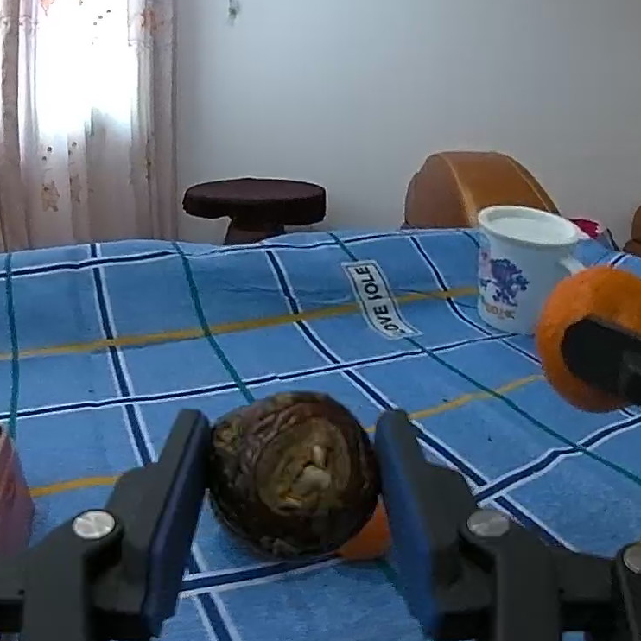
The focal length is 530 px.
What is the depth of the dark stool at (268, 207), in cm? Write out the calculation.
Real span ≈ 54.8 cm
Opposite edges: (193, 215), (326, 202)
Span in the image = √((326 - 193)² + (215 - 202)²) = 134 px
Distance from the camera = focal length · real span / span in the image = 530 · 54.8 / 134 = 216.7 cm
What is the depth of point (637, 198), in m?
2.30
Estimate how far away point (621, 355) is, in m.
0.12
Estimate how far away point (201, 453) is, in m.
0.11
